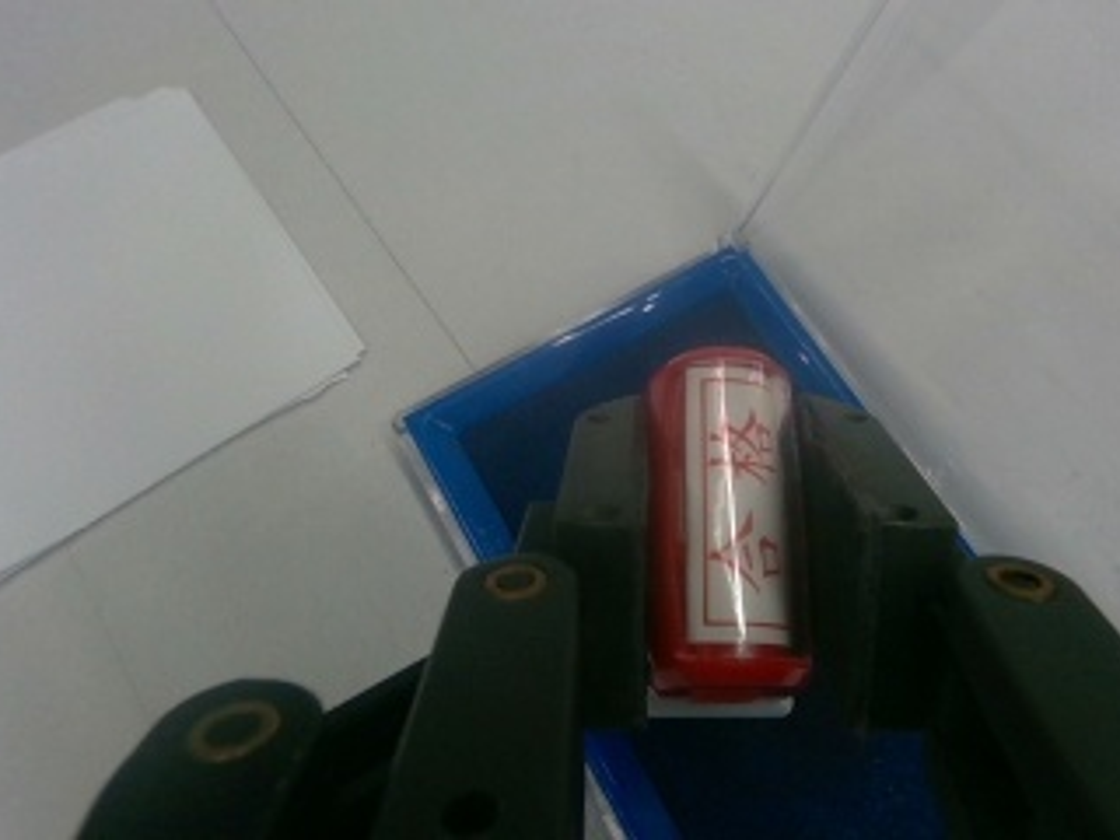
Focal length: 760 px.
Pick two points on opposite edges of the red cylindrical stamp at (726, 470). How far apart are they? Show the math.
Real size ≈ 4.1 cm
Opposite edges: (725, 348), (730, 697)
Apparent size = √((730 - 725)² + (697 - 348)²) = 349 px
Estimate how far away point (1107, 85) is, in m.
0.212
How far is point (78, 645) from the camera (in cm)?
15.2
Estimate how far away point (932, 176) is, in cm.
19.9
